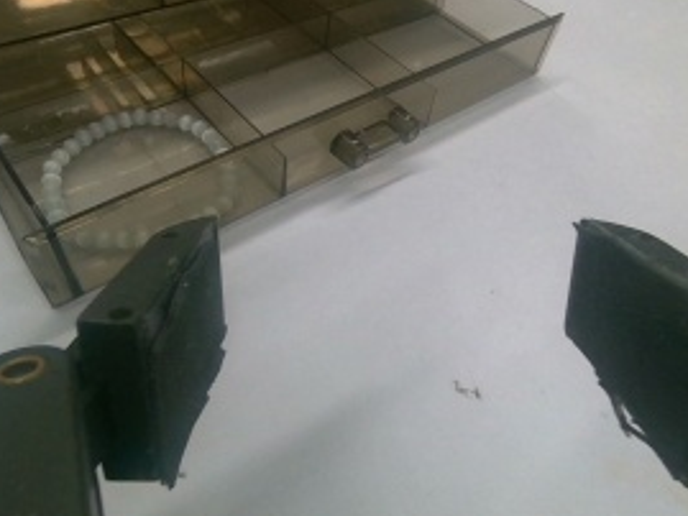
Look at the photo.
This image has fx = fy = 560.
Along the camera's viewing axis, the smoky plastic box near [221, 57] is 23.1 centimeters out.
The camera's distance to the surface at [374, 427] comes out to 14.1 centimeters.
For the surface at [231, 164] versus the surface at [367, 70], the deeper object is the surface at [367, 70].
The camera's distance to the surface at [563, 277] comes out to 18.1 centimeters.
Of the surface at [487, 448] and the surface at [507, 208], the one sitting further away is the surface at [507, 208].
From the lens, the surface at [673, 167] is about 22.6 centimeters away.
